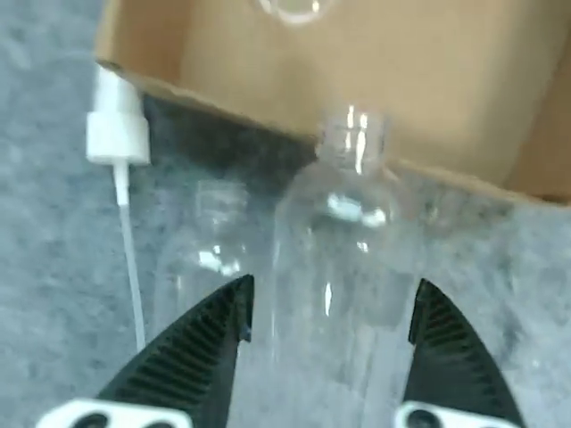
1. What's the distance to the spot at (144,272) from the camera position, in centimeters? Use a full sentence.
The spot at (144,272) is at a depth of 17.1 centimeters.
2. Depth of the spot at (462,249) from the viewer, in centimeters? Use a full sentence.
From the viewpoint of this photo, the spot at (462,249) is 15.4 centimeters away.
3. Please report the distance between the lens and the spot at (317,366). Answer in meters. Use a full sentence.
The spot at (317,366) lies at roughly 0.162 meters from the camera.
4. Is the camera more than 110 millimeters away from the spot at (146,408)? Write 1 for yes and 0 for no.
0
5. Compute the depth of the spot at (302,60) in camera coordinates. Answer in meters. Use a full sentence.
The camera is separated from the spot at (302,60) by 0.158 meters.
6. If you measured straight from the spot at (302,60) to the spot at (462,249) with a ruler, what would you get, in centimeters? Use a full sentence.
Between the spot at (302,60) and the spot at (462,249), the distance is 9.6 centimeters.
